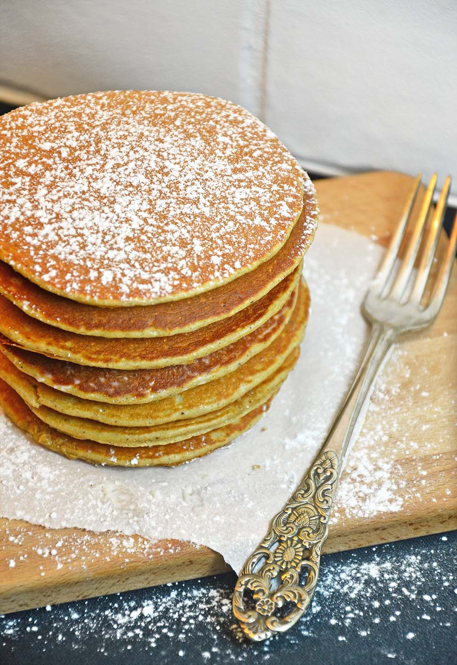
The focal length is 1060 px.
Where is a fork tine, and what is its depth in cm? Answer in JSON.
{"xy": [430, 243], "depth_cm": 38.9}
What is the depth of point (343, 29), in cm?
41.0
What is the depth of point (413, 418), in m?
0.339
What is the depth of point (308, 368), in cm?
35.6
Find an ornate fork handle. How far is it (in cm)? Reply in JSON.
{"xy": [304, 522], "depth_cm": 30.7}
